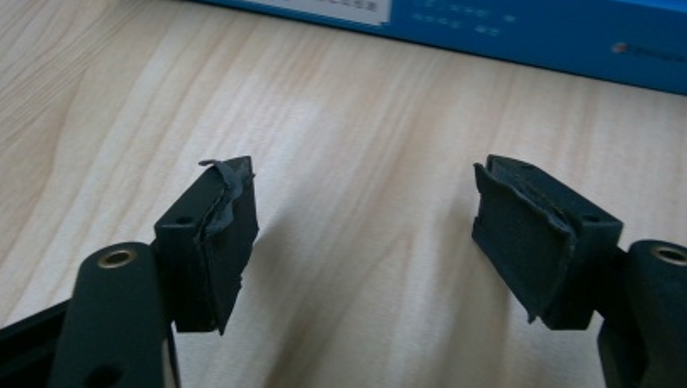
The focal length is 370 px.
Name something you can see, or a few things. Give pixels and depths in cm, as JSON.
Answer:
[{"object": "book", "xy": [533, 27], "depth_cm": 11.5}]

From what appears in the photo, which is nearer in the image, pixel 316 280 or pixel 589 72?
pixel 316 280

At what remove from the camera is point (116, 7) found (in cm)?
15.2

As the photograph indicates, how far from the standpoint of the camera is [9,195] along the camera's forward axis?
0.12m

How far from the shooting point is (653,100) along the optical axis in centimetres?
12.2

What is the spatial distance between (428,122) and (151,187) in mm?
91

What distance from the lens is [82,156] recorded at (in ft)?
0.40

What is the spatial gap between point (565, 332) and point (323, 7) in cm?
12.7

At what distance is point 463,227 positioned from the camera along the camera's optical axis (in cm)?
10.6

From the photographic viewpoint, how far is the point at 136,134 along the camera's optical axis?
0.12 metres

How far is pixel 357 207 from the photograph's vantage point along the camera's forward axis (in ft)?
0.36

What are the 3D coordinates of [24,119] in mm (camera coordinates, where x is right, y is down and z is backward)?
(-114, -27, -129)

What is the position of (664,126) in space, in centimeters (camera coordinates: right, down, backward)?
(10.3, -2.2, -11.7)

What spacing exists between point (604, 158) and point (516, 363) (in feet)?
0.23

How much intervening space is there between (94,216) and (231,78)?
64 millimetres

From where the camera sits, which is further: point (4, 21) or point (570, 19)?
point (4, 21)

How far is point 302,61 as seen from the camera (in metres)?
0.14

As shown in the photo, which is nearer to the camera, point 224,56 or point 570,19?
point 570,19
